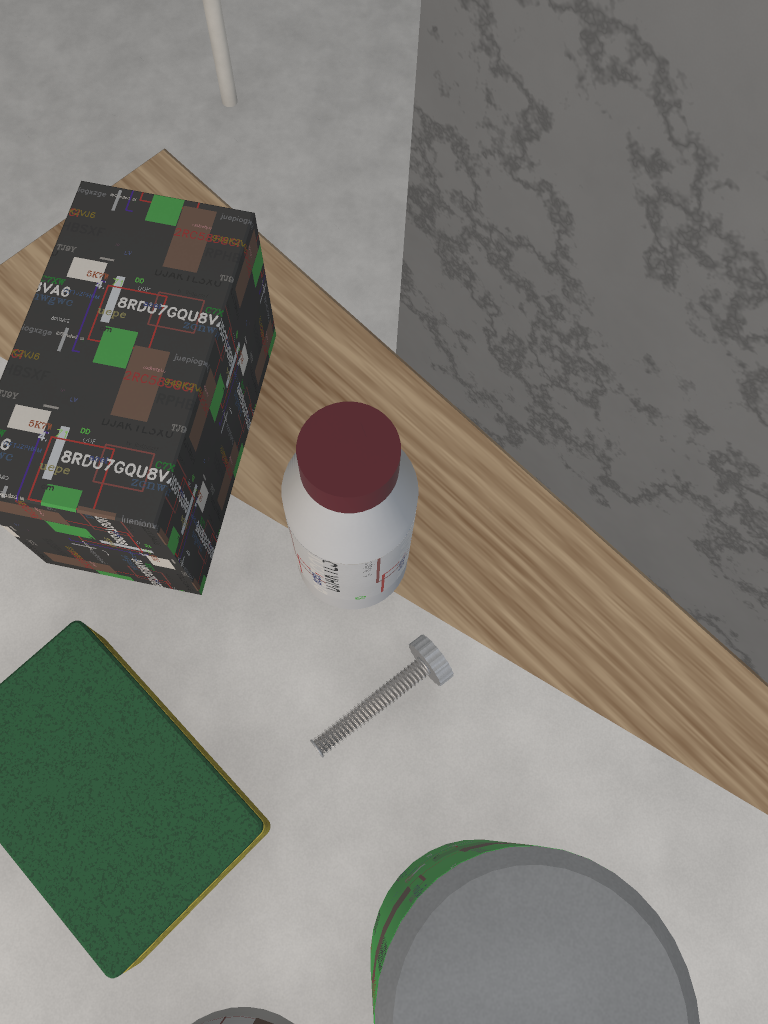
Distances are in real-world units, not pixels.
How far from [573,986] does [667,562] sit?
590 mm

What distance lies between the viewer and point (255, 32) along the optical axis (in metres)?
1.607

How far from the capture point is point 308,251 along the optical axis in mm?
1441

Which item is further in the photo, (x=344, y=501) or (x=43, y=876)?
(x=43, y=876)

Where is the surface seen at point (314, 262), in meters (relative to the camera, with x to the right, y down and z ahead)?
(-0.116, -0.417, 1.434)

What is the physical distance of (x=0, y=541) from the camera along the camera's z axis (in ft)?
1.117

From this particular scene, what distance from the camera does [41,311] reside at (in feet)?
0.929

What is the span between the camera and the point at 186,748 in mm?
286

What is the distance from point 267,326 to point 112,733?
0.559ft

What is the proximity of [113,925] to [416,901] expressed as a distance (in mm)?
118

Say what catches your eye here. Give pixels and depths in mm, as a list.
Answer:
- sponge [112, 800]: 280 mm
- bottle [350, 505]: 246 mm

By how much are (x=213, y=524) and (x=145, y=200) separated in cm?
11.9

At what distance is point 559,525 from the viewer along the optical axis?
0.349 meters

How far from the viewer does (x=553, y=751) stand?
31.8 centimetres

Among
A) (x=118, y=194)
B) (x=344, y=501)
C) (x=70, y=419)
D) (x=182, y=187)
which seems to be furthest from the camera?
(x=182, y=187)

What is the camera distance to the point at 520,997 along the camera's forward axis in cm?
19.2

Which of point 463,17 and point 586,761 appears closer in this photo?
point 586,761

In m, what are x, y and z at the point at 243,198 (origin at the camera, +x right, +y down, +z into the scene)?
(-0.241, -0.539, 1.475)
